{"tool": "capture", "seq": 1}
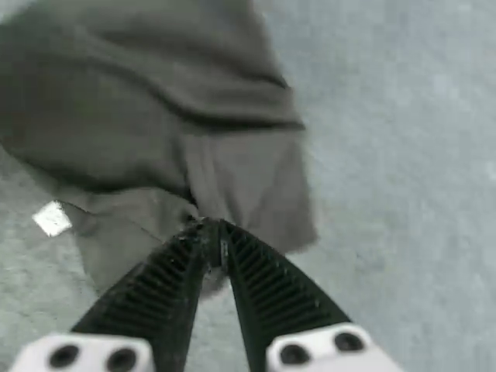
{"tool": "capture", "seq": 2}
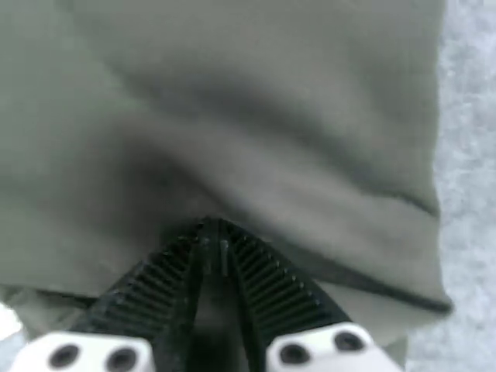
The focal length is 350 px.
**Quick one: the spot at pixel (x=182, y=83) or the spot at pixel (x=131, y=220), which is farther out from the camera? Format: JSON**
{"result": "spot at pixel (x=131, y=220)"}

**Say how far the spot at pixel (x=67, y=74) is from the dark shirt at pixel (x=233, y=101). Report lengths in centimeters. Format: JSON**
{"result_cm": 5.0}

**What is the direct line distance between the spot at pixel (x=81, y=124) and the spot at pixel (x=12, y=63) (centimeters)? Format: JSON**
{"result_cm": 2.5}

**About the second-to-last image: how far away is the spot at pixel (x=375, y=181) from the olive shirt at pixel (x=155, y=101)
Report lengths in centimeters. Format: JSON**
{"result_cm": 15.8}

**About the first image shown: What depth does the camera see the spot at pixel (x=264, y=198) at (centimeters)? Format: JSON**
{"result_cm": 22.7}

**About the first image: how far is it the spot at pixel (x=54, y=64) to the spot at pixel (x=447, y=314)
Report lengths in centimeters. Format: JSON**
{"result_cm": 34.5}

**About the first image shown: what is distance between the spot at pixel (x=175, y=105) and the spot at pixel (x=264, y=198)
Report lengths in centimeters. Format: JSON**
{"result_cm": 8.0}

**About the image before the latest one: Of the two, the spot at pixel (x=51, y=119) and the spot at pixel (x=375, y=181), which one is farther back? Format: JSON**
{"result": "spot at pixel (x=375, y=181)"}

